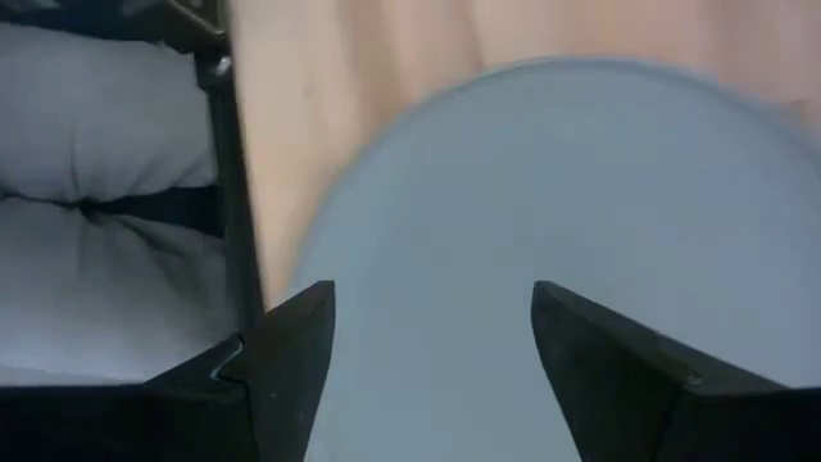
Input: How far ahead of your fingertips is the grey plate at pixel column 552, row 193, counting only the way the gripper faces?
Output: 0.093 metres
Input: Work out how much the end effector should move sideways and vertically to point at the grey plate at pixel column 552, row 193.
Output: 0.056 metres to the right; 0.003 metres up
